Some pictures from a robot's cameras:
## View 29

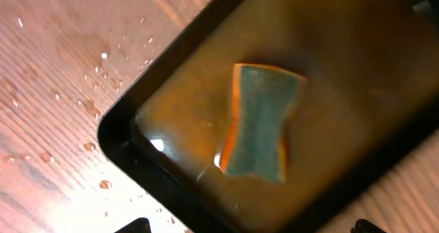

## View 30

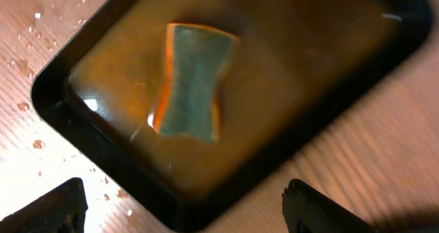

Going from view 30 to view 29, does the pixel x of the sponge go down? no
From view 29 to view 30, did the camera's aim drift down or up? down
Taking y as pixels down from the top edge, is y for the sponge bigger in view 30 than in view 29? no
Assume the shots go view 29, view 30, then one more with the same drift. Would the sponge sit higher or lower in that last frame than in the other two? higher
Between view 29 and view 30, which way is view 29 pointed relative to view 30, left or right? left
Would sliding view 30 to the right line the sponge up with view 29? yes
